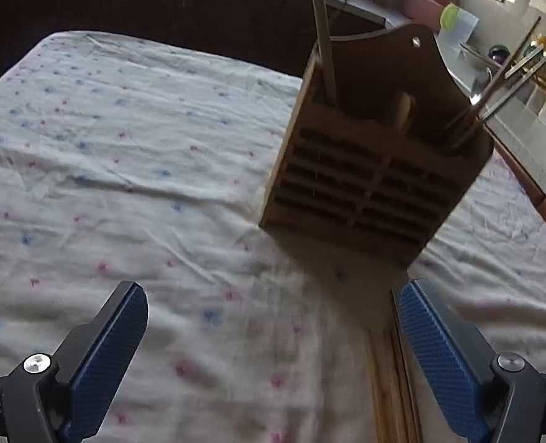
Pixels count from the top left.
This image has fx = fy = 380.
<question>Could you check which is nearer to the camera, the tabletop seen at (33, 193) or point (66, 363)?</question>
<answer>point (66, 363)</answer>
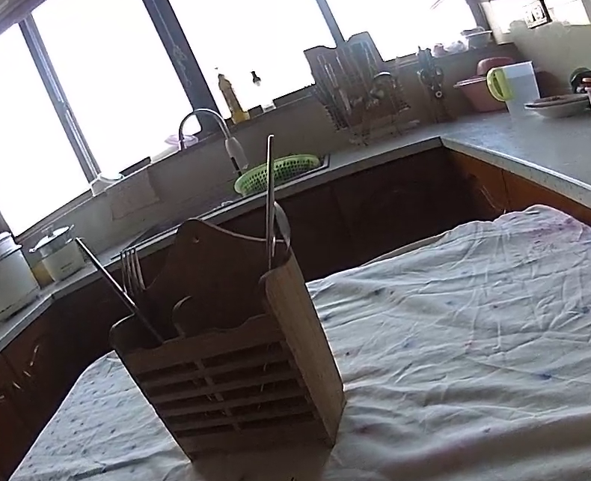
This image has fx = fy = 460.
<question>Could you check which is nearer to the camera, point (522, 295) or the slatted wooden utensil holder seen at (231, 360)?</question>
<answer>the slatted wooden utensil holder seen at (231, 360)</answer>
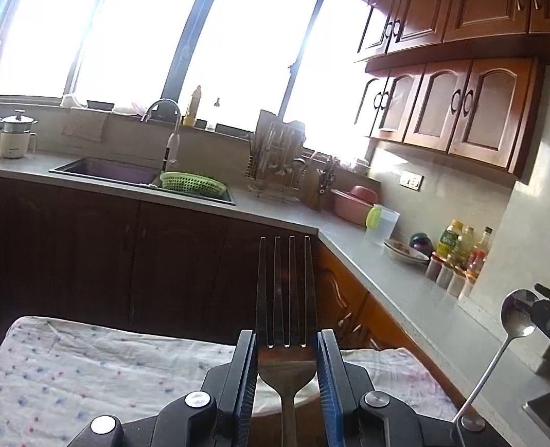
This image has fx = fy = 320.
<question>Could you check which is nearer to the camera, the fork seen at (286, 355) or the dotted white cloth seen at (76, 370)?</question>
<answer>the fork</answer>
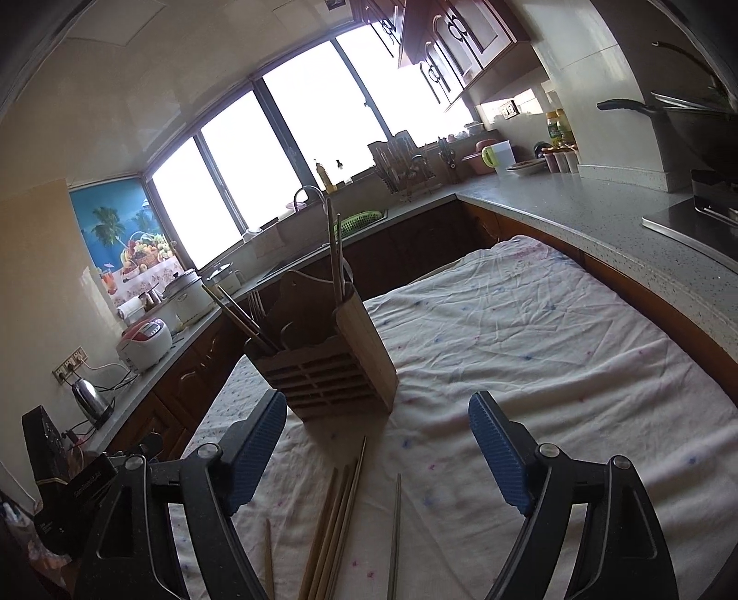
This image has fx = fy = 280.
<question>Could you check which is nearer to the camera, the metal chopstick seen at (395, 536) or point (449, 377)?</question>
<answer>the metal chopstick seen at (395, 536)</answer>
